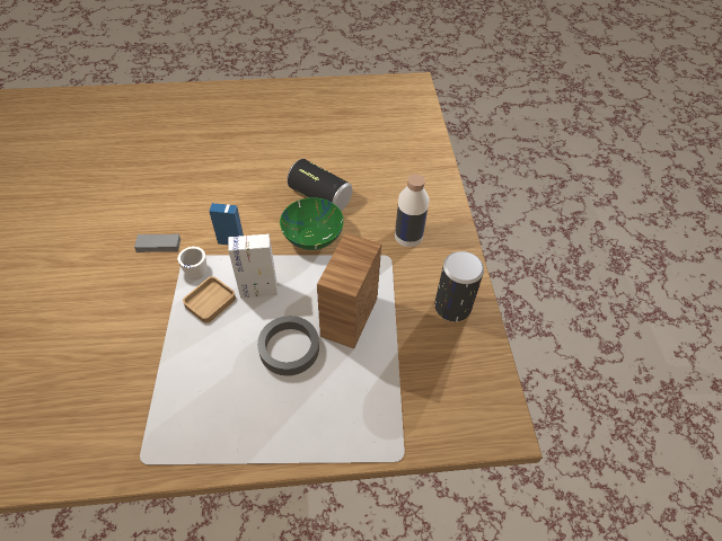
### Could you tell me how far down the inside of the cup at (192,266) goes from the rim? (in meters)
0.041 meters

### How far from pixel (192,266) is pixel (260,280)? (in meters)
0.127 meters

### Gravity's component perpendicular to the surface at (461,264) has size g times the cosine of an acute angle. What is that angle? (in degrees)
0°

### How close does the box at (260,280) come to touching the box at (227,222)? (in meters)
0.092 meters

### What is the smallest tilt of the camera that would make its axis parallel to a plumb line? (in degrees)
37°

